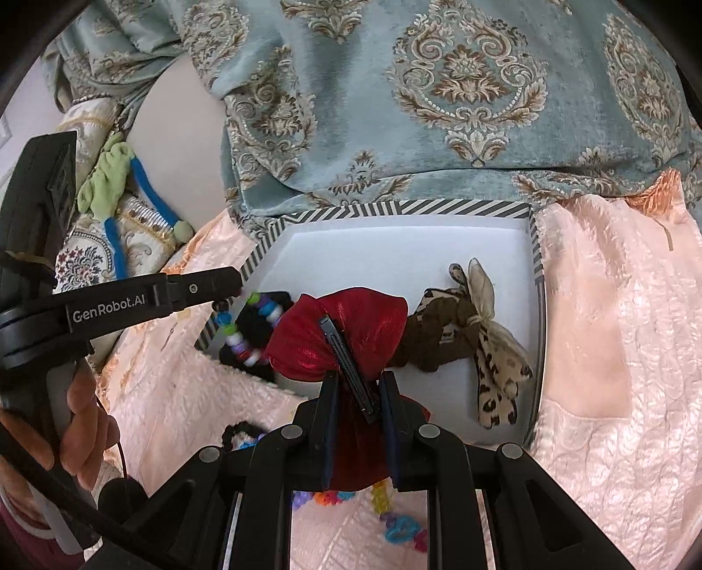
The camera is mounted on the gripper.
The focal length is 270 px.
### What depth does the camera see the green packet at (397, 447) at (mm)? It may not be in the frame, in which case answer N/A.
N/A

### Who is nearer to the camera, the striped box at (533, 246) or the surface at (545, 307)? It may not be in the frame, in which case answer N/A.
The surface at (545, 307).

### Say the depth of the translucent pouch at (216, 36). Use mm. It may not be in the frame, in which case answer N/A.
N/A

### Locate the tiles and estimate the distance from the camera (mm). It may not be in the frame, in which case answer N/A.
N/A

